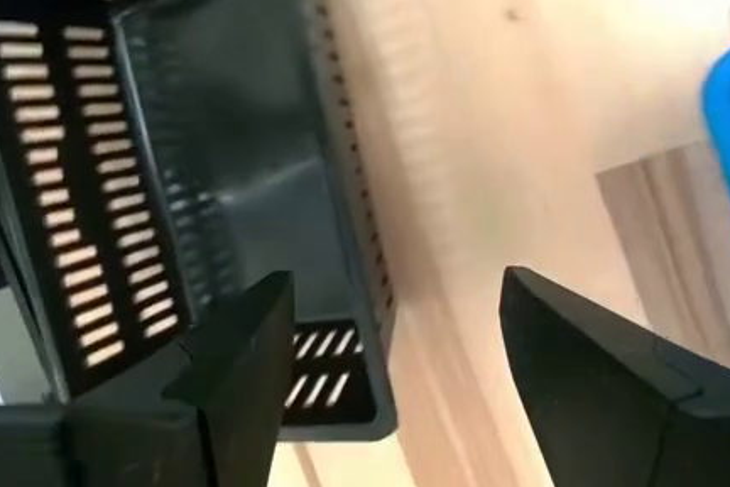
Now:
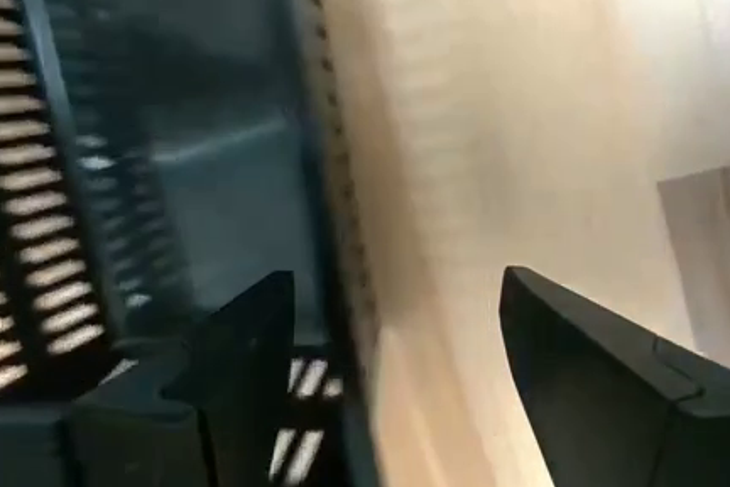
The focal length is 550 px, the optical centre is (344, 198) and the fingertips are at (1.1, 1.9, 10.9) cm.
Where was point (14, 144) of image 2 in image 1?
[119, 177]
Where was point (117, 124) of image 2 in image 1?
[185, 157]
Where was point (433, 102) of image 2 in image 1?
[424, 127]
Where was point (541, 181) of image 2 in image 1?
[509, 180]
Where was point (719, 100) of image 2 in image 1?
[631, 111]
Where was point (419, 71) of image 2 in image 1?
[413, 104]
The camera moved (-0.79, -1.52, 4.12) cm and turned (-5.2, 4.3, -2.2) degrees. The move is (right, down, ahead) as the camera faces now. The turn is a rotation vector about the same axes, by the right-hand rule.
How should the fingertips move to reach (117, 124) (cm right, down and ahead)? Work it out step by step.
Same point in image 1: (185, 157)
Lens distortion: small
Without the rotation = (185, 157) rotated by (5.2, -4.3, 2.2) degrees = (140, 97)
Parallax in y = 97 − 124 = -27 px
Pixels from centre = 97 − 198 = -101 px
Depth = (focal length × move down − pixels from centre × move ahead) / parallax = (550 × (-1.52) − (-101) × 4.12) / (-27) = (-836 − (-416.12)) / (-27) = -419.88 / (-27) = 15.6 cm
Right of the camera = (x − centre x) × depth / focal length = (117 − 344) × 15.6 / 550 = -6.4 cm
Down from the camera = (y − centre y) × depth / focal length = (124 − 198) × 15.6 / 550 = -2.1 cm
From the fingertips = (right, down, depth) − fingertips = (-6.4, -2.1, 15.6) − (1.1, 1.9, 10.9) = (-7.5, -4.0, 4.7) cm
Would closing now pinch that exact spot? no
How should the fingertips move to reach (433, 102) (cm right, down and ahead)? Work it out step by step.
Same point in image 1: (424, 127)
Lens distortion: small
Without the rotation = (424, 127) rotated by (5.2, -4.3, 2.2) degrees = (387, 79)
Parallax in x = 387 − 433 = -46 px
Pixels from centre = 387 − 344 = 43 px
Depth = (focal length × move right − pixels from centre × move ahead) / parallax = (550 × (-0.79) − 43 × 4.12) / (-46) = (-434.5 − 177.16) / (-46) = -611.66 / (-46) = 13.3 cm
Right of the camera = (x − centre x) × depth / focal length = (433 − 344) × 13.3 / 550 = 2.2 cm
Down from the camera = (y − centre y) × depth / focal length = (102 − 198) × 13.3 / 550 = -2.3 cm
From the fingertips = (right, down, depth) − fingertips = (2.2, -2.3, 13.3) − (1.1, 1.9, 10.9) = (1.1, -4.2, 2.4) cm
Would closing now pinch that exact spot? no
